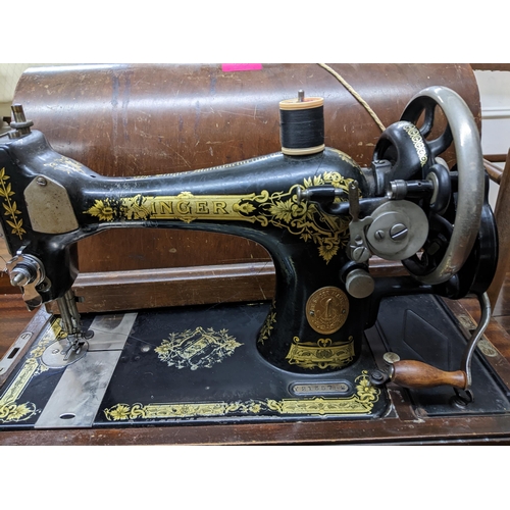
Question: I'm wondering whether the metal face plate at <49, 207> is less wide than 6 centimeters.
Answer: yes

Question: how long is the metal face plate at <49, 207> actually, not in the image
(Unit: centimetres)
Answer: 4.6 centimeters

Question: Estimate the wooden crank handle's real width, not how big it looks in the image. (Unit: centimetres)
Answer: 1.8 centimeters

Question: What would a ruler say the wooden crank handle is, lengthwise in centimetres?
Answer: 5.8 centimeters

